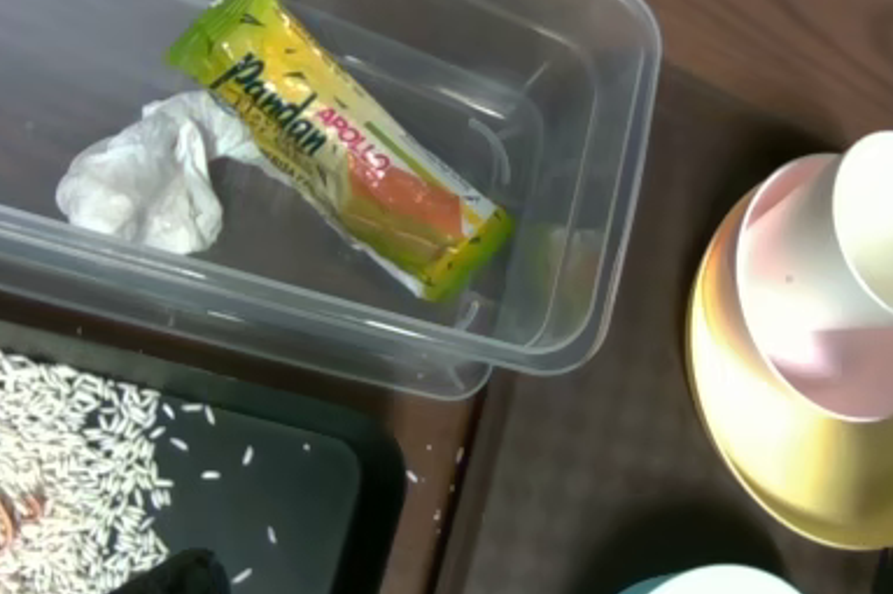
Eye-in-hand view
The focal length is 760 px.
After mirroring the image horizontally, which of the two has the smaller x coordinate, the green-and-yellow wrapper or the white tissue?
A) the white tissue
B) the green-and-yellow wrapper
B
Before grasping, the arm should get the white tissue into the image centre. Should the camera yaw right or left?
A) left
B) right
A
